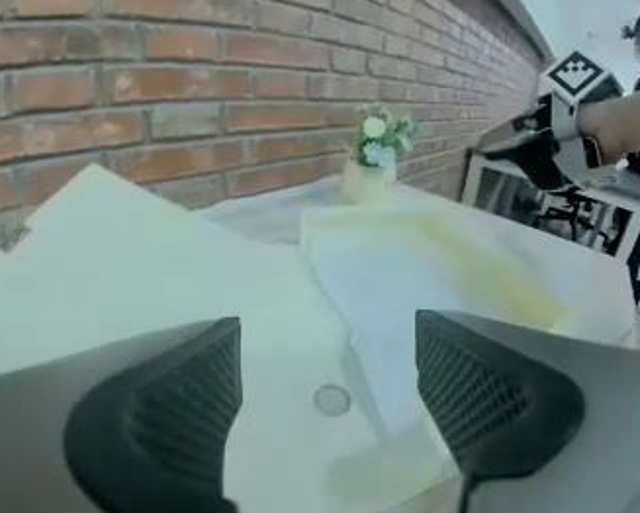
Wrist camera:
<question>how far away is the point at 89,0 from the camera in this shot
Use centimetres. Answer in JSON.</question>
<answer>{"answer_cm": 22.5}</answer>
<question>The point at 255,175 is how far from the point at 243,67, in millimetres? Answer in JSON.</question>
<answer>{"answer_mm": 198}</answer>
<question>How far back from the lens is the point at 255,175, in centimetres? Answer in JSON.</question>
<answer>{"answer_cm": 53.3}</answer>
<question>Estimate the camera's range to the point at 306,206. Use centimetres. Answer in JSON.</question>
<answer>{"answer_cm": 54.4}</answer>
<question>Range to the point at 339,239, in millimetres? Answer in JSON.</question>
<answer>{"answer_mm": 411}</answer>
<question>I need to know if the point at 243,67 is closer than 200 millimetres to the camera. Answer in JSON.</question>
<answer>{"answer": false}</answer>
